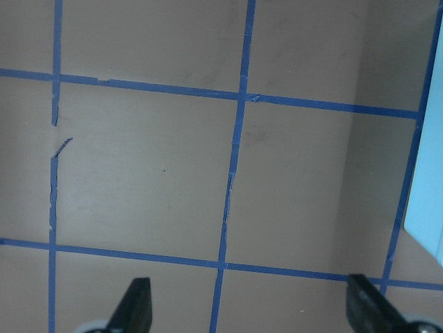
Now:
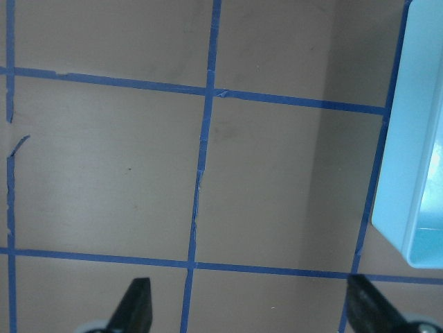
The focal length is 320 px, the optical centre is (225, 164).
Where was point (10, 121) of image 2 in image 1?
[54, 125]
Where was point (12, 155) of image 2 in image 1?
[56, 156]
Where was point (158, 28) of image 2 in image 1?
[194, 36]
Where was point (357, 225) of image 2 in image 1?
[389, 230]
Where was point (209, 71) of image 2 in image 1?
[242, 76]
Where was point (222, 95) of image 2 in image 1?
[254, 100]
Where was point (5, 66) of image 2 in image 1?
[51, 73]
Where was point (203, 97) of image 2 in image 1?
[235, 102]
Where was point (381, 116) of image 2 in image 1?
[414, 121]
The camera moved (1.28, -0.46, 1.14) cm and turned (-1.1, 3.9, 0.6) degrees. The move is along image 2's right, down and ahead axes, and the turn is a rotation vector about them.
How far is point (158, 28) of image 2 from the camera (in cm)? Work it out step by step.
Match in image 1: (194, 36)
Lens distortion: small
Corrected for the turn = (194, 36) rotated by (1.1, -3.9, -0.6) degrees = (170, 28)
Parallax in x = 170 - 158 = 12 px
Pixels from centre = 170 - 225 = -55 px
Depth = (focal length · move right - pixels from centre · move ahead) / parallax = (320 · 1.28 - (-55) · 1.14) / 12 = (409.6 - (-62.7)) / 12 = 472.3 / 12 = 39.4 cm
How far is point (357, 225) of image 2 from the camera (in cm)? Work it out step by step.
Match in image 1: (389, 230)
Lens distortion: small
Corrected for the turn = (389, 230) rotated by (1.1, -3.9, -0.6) degrees = (362, 220)
Parallax in x = 362 - 357 = 5 px, too small to triangulate
Depth ≈ 45.7 cm
